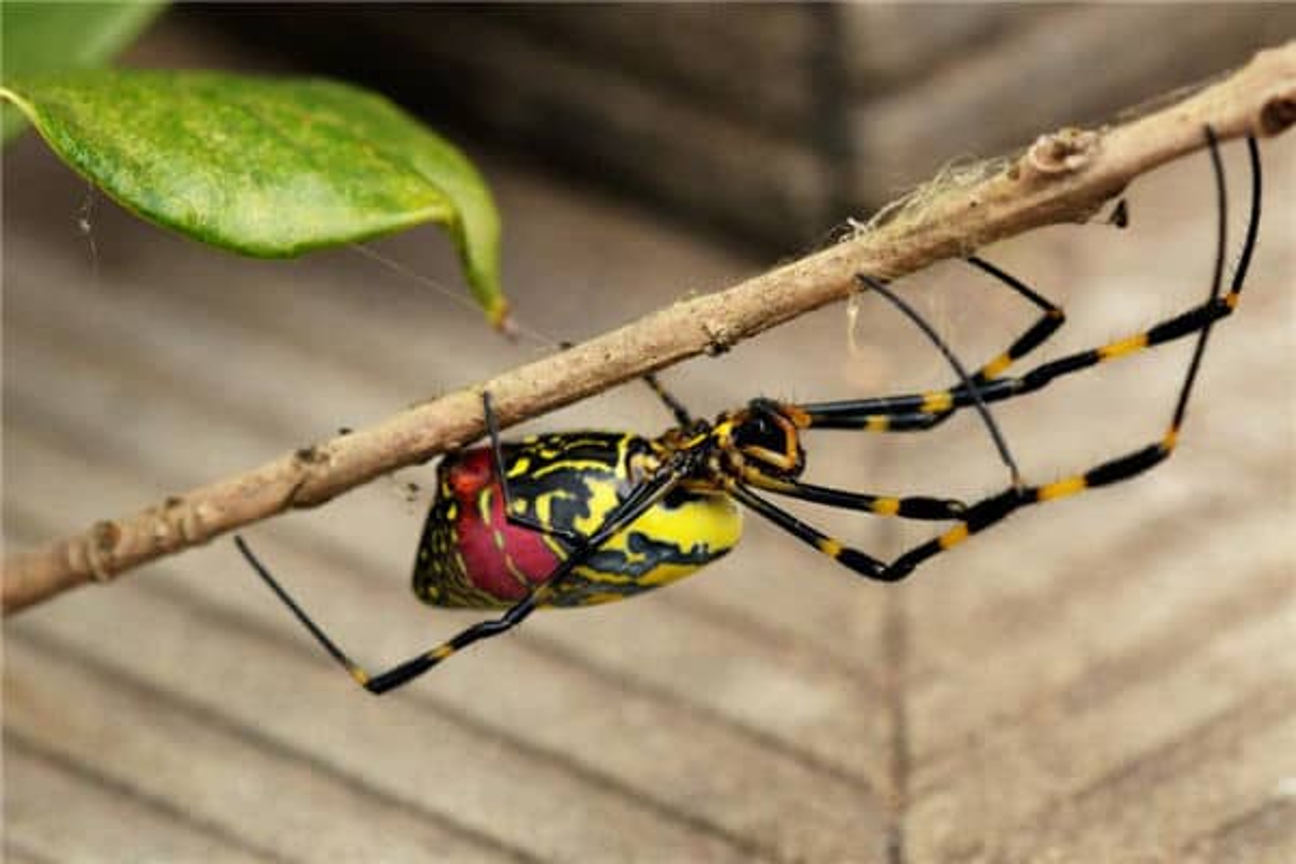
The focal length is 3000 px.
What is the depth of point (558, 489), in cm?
20.7
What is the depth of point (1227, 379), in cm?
24.7
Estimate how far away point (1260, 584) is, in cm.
22.5
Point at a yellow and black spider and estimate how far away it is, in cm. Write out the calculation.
Position in the image: (720, 467)
Opposite edges: (297, 614), (1230, 312)
Span in the image = √((1230 − 297)² + (614 − 312)²) = 981 px
True span ≈ 6.8 cm
Distance = focal length × true span ÷ span in the image = 3000 × 6.8 ÷ 981 = 20.8 cm
